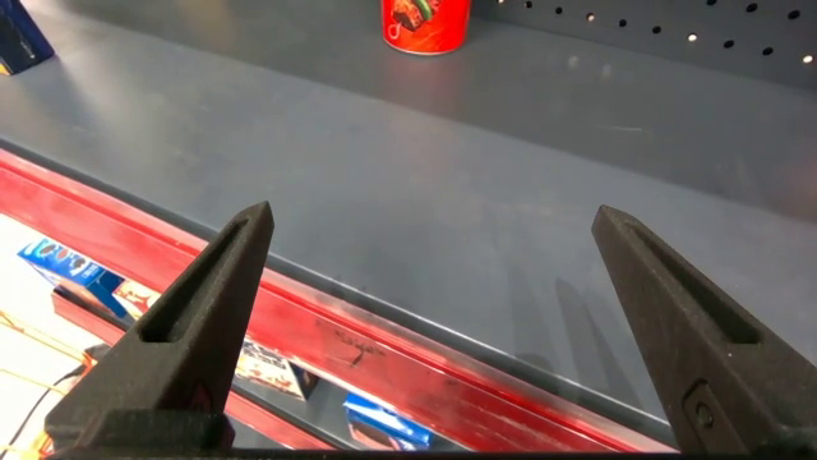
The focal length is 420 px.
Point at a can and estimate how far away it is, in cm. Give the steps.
Location: (424, 23)
Opposite edges: (383, 27), (466, 27)
Span in pixels = 466 - 383 = 83 px
Real span ~ 7.3 cm
Distance = focal length * real span / span in pixels = 420 * 7.3 / 83 = 36.9 cm
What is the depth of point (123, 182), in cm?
24.5
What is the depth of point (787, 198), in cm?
24.2
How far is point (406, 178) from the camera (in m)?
0.25
